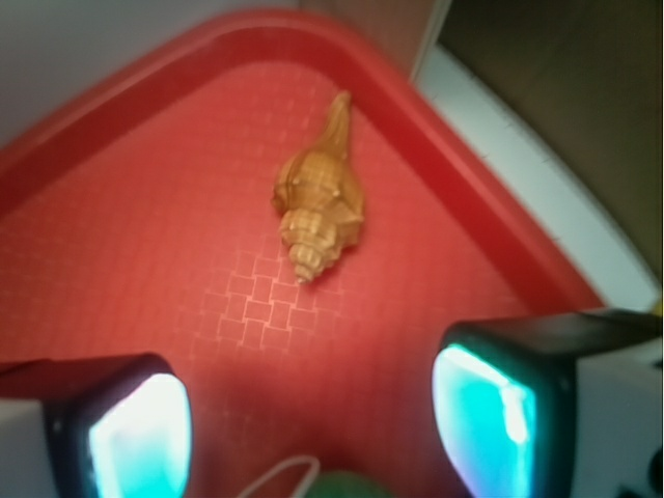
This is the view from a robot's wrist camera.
> How far off is the point at (289, 324) from whoever took this picture (centimetres)? Return JSON.
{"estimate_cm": 12.9}
> Is the point at (561, 23) at a shallower depth than the point at (586, 232)? Return JSON.
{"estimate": true}
> depth from camera for the point at (174, 36)
Measure in centimetres. Return JSON.
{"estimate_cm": 14.7}
> I need the actual distance from the point at (289, 324) to the point at (418, 299), not the on-screen one. Measure in centimetres. Return JSON.
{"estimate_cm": 5.0}
